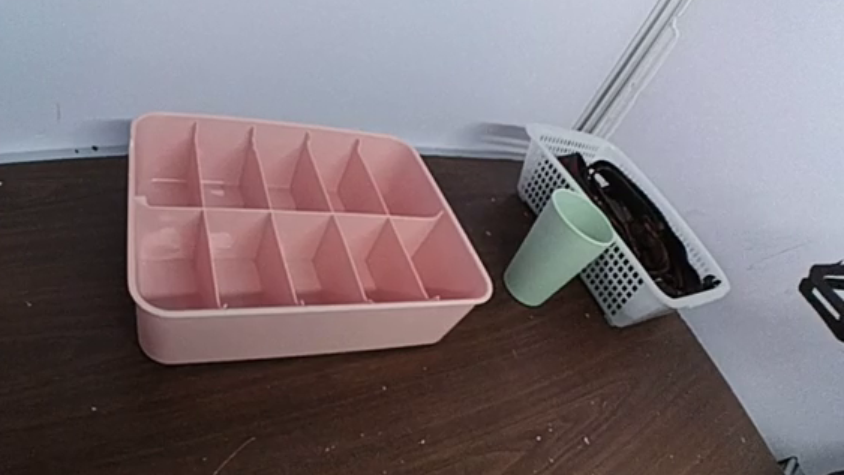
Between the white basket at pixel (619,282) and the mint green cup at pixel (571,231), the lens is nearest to the mint green cup.
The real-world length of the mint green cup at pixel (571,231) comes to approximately 14.5 centimeters.
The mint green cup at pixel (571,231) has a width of 7.1 centimeters.
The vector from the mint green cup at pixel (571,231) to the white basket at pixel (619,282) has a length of 15.5 centimeters.
